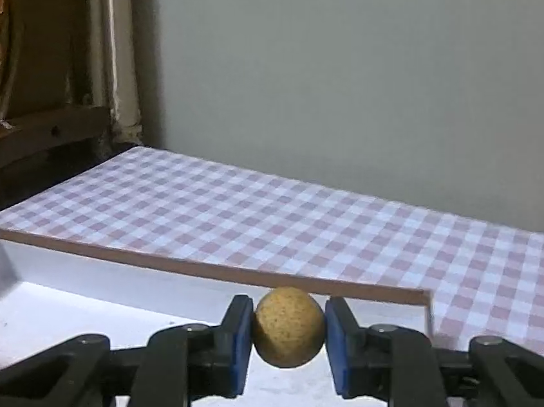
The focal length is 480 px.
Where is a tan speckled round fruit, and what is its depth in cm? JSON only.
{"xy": [288, 334], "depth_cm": 12.6}
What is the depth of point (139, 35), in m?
0.682
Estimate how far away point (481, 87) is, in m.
0.449
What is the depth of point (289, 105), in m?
0.582
